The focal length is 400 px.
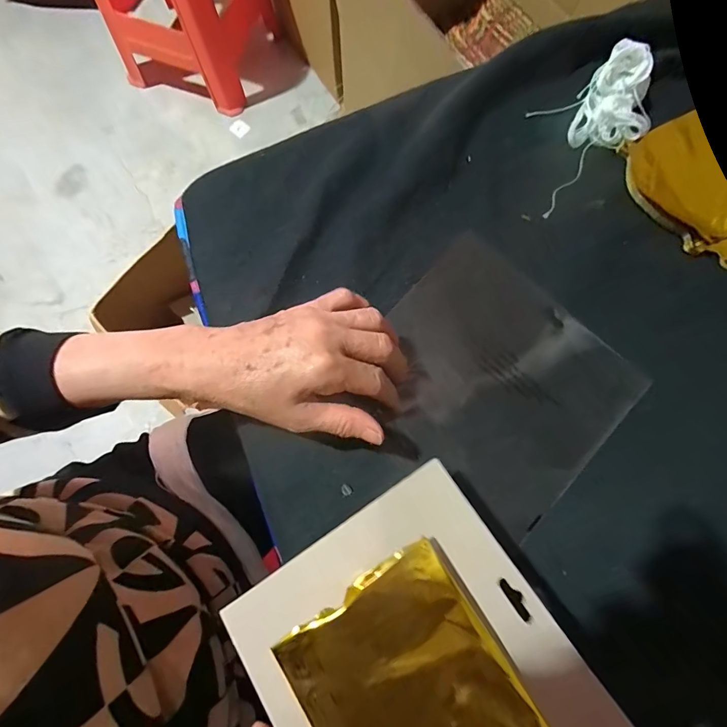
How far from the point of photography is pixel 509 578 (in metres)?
0.253

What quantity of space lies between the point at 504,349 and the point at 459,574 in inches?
6.99

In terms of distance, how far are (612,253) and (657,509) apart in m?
0.214

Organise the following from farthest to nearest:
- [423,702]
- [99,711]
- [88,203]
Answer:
[88,203]
[423,702]
[99,711]

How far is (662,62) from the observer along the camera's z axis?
367mm

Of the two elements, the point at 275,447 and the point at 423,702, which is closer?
the point at 423,702

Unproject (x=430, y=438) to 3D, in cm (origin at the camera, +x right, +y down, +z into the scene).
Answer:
(5.5, 6.1, 32.4)

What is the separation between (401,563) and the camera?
237mm

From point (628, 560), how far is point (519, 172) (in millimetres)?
338

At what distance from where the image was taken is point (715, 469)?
0.307 metres

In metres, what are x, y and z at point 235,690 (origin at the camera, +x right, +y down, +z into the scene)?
(-0.103, 0.264, 0.321)

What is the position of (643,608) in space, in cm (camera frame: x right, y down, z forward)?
(20.5, 17.9, 29.0)

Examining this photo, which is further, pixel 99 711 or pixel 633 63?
pixel 633 63

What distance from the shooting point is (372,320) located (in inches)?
11.46

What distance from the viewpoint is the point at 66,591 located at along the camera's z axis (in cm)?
19.7

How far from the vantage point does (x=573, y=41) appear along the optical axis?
1.193 feet

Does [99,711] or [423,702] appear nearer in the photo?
[99,711]

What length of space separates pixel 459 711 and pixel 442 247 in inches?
12.81

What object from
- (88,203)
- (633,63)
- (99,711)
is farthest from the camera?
(88,203)

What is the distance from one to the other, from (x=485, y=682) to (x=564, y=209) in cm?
36.6

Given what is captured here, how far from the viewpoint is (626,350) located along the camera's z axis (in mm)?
335

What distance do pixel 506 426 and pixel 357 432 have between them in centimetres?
12.8

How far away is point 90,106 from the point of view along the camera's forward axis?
4.199 feet
